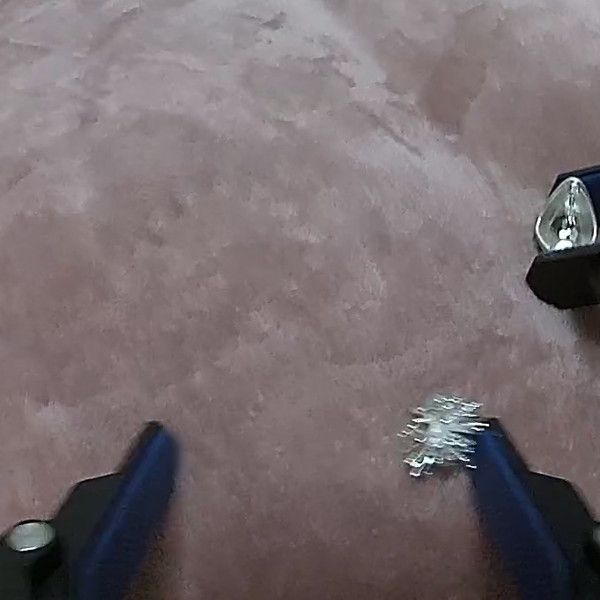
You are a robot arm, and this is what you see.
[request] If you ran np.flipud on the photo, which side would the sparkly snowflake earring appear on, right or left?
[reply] right
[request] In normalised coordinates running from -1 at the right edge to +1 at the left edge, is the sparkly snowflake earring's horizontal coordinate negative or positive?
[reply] negative
